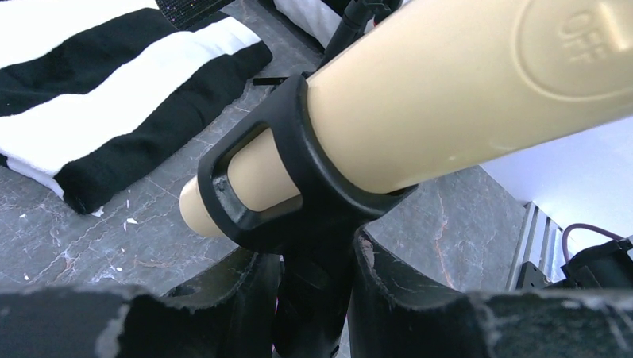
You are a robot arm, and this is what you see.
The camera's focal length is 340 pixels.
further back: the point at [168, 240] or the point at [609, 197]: The point at [609, 197].
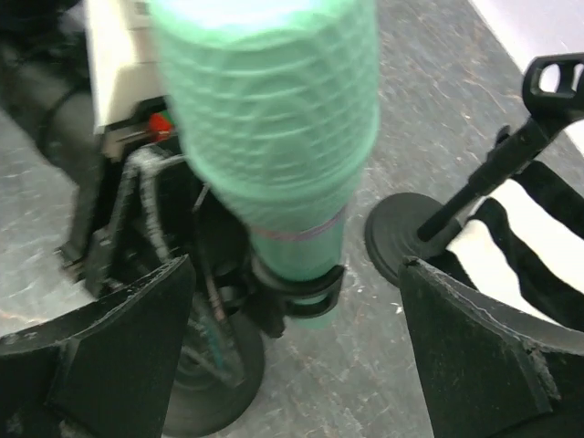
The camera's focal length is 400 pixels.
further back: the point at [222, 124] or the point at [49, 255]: The point at [49, 255].
